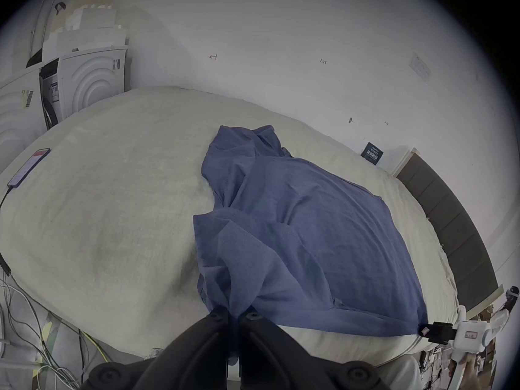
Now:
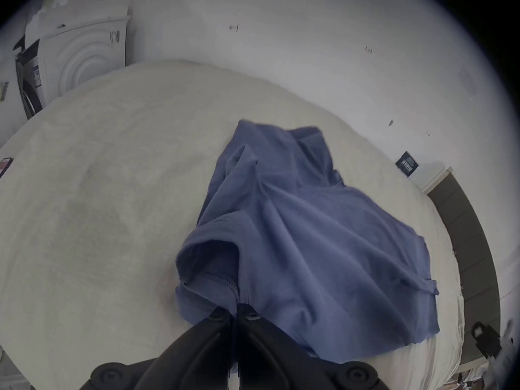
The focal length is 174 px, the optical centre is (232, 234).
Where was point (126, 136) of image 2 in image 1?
[150, 134]
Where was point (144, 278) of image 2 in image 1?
[173, 188]
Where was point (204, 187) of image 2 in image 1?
[201, 155]
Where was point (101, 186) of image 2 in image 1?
[141, 156]
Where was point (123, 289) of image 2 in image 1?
[161, 193]
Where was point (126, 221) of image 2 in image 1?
[160, 168]
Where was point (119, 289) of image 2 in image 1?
[159, 193]
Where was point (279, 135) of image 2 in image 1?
[245, 132]
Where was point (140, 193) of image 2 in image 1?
[167, 158]
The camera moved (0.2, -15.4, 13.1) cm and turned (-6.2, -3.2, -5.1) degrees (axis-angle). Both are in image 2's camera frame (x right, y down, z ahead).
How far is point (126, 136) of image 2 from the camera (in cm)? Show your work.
In image 1: (150, 134)
Lens distortion: too large to triangulate
Depth by eye ≈ 21.1 cm
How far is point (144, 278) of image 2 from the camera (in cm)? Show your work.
In image 1: (173, 188)
Lens distortion: too large to triangulate
Depth by eye ≈ 13.9 cm
